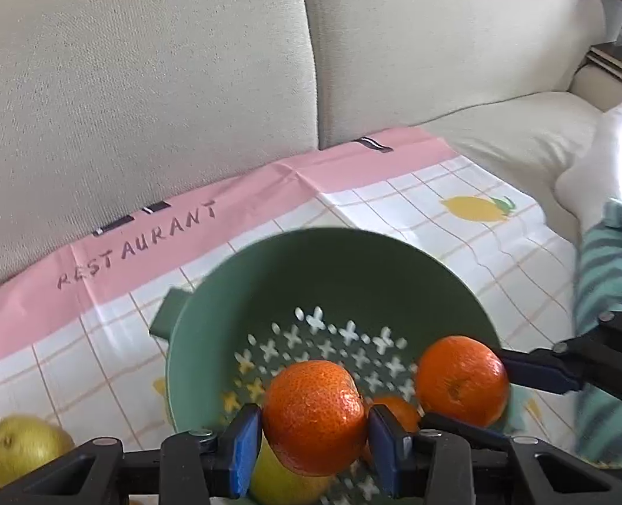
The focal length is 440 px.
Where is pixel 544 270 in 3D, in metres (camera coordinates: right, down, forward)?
(0.238, 0.013, 0.404)

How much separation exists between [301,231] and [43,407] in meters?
0.228

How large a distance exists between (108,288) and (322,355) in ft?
0.617

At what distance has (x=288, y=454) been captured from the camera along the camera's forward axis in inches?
5.01

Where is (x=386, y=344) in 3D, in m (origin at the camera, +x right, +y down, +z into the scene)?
(0.057, 0.069, 0.323)

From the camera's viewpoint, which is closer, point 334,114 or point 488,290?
point 488,290

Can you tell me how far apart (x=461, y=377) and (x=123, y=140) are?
370 millimetres

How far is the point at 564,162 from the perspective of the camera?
562mm

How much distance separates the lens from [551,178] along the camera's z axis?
54.1cm

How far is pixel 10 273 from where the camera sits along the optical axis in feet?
1.207

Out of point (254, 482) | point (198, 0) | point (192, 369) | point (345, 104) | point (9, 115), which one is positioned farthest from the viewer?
point (345, 104)

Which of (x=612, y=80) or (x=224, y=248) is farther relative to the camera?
(x=612, y=80)

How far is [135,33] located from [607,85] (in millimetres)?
1001

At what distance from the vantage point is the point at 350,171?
47.1 cm

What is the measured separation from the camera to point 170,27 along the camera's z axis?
15.01 inches

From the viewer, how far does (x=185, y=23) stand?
388mm

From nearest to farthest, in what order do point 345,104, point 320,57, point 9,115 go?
point 9,115 → point 320,57 → point 345,104

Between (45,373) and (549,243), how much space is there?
496 millimetres

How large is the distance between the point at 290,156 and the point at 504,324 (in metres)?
0.311

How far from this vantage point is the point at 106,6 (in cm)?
33.8

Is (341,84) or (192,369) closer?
(192,369)

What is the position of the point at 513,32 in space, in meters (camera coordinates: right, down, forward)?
(0.359, -0.414, 0.668)

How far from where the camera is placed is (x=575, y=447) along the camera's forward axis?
277 millimetres
